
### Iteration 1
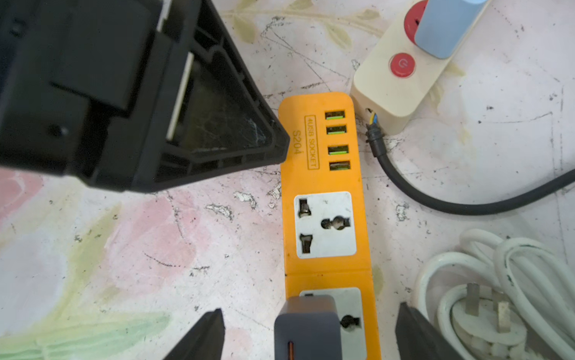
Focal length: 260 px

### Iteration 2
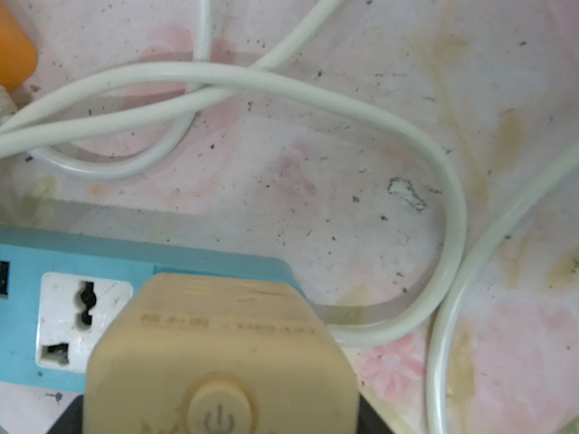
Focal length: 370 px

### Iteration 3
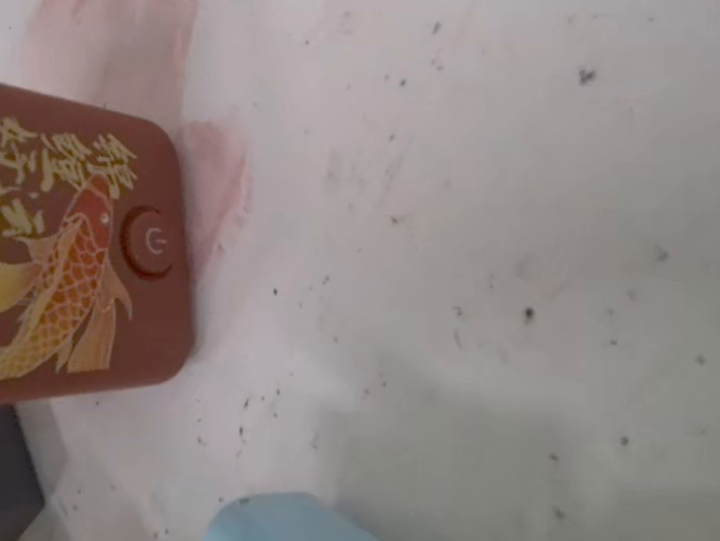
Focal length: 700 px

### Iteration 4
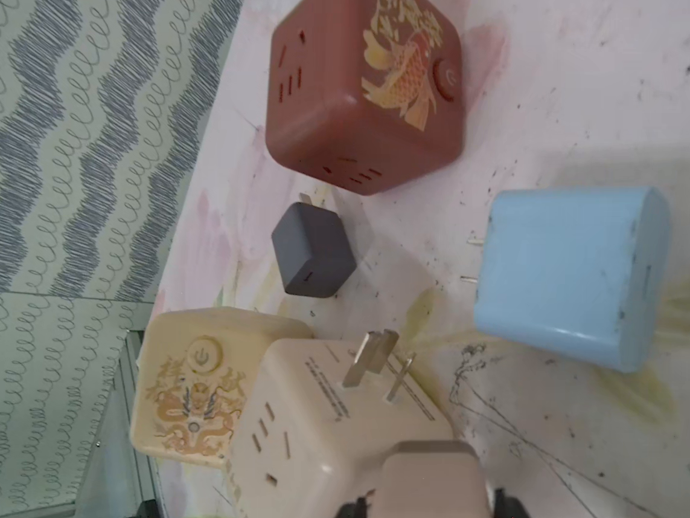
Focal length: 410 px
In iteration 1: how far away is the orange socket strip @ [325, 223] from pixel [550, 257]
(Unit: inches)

4.6 inches.

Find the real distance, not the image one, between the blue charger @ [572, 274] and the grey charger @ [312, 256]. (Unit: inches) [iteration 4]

4.9 inches.

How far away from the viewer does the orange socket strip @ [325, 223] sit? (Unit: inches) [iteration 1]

5.8 inches.

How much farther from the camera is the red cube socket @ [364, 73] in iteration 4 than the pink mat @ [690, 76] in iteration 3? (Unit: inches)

1.0 inches.

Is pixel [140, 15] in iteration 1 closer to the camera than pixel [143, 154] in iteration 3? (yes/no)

Yes.

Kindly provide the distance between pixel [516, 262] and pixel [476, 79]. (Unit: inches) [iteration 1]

5.1 inches.

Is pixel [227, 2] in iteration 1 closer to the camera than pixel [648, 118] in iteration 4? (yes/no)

No.

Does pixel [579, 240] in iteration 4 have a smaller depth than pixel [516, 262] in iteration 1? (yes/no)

Yes.

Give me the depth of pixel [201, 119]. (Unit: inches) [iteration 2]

6.0 inches.

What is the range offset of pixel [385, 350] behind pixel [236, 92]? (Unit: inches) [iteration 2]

1.3 inches.

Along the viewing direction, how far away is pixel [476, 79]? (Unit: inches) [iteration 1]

7.3 inches.

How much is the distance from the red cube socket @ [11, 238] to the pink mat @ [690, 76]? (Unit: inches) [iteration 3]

4.5 inches.

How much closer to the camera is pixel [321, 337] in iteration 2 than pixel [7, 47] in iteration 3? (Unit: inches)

5.2 inches.

